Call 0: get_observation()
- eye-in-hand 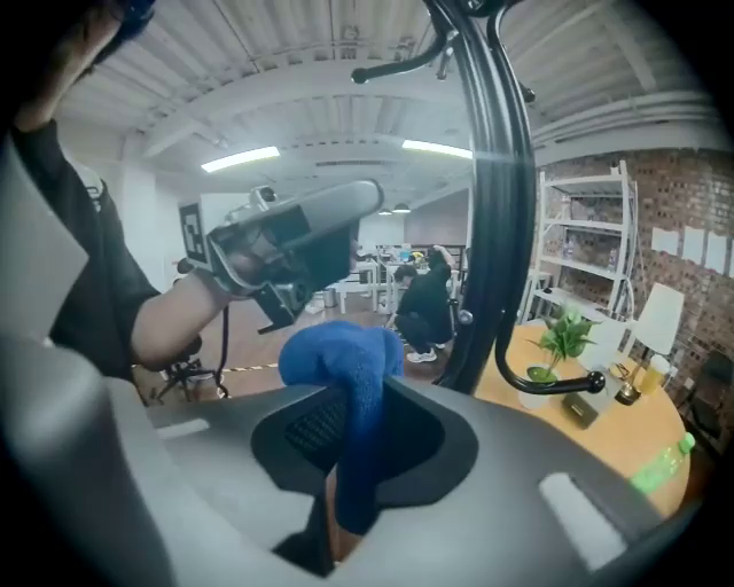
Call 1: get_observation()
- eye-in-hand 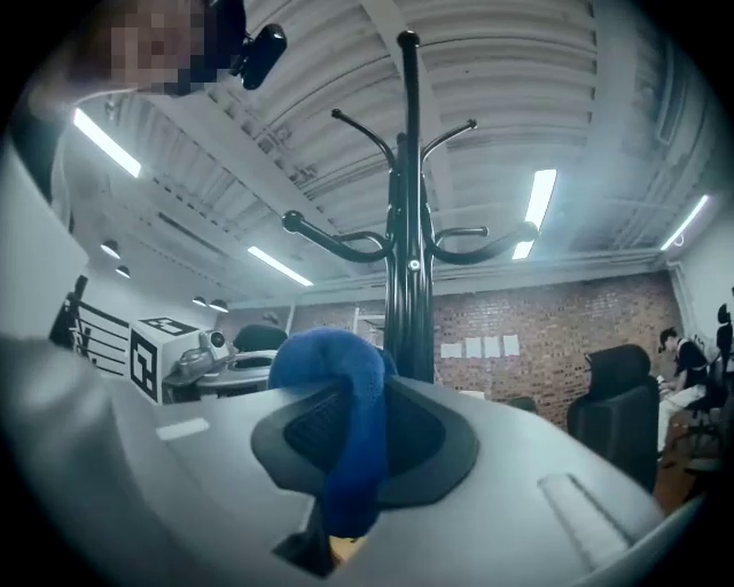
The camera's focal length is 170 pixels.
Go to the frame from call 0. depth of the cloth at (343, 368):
9 cm
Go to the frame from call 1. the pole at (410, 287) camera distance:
16 cm
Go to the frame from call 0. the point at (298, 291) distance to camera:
16 cm
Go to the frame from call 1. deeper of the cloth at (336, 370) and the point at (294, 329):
the point at (294, 329)
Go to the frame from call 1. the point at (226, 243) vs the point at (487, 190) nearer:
the point at (487, 190)
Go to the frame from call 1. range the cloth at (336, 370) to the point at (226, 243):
374 cm
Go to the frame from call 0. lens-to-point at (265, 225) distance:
11 cm
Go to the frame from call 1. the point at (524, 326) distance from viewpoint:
201 cm
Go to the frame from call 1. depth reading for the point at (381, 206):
201 cm
